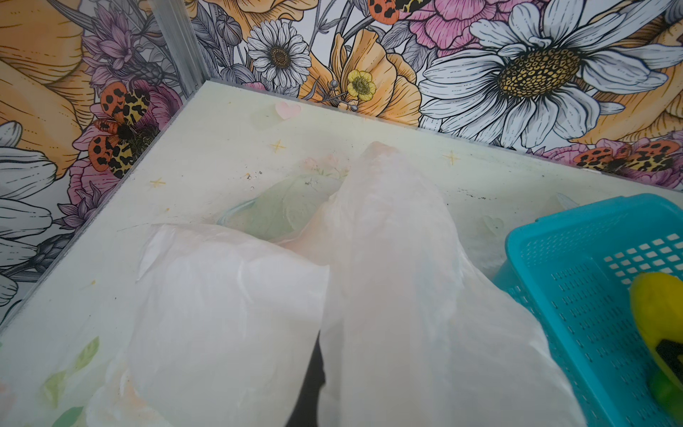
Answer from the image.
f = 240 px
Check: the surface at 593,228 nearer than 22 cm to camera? no
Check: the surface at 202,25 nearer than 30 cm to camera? no
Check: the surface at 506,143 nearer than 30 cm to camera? no
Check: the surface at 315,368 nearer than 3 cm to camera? no
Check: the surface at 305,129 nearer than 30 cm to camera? no
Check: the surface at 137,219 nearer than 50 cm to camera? yes
